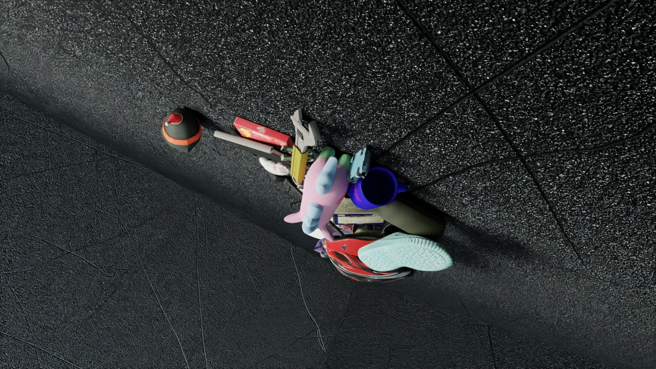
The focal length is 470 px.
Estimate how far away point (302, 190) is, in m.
1.32
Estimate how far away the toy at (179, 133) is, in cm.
116.6
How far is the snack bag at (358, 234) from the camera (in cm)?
148.6
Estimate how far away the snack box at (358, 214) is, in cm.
118.7
